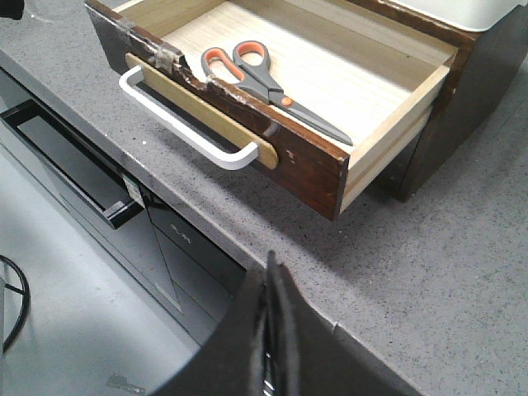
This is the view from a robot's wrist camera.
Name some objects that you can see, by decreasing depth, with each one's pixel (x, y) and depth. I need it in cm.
1. wooden drawer box: [378, 78]; 42.4 cm
2. gray orange scissors: [257, 81]; 42.2 cm

